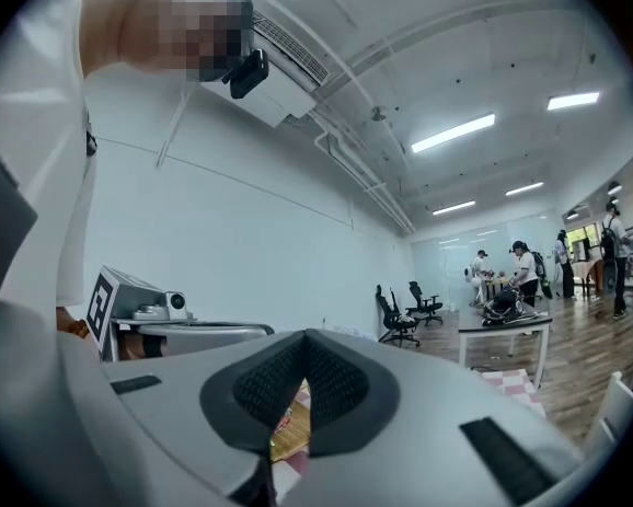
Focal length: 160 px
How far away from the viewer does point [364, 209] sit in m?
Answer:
3.06
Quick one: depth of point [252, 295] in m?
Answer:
1.20
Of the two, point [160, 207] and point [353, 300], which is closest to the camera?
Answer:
point [160, 207]
